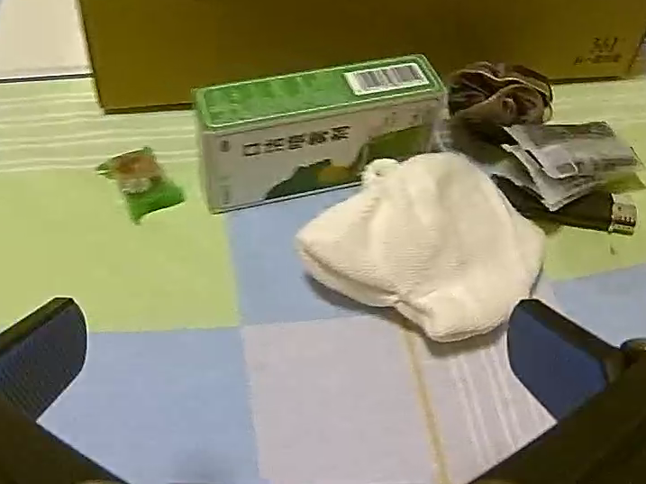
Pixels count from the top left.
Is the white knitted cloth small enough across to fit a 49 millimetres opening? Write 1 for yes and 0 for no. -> 0
